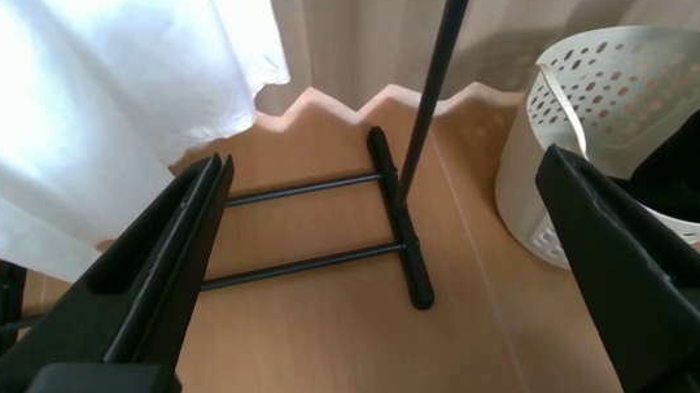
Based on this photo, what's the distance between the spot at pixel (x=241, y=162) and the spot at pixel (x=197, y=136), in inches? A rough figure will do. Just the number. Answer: 14
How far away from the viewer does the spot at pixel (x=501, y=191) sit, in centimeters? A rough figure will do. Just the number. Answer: 85
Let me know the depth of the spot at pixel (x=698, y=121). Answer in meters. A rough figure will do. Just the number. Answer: 0.68
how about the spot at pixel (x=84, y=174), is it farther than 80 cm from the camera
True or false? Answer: false
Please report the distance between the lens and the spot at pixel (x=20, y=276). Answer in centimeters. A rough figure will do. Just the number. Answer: 80
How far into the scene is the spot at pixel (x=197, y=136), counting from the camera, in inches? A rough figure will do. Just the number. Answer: 23
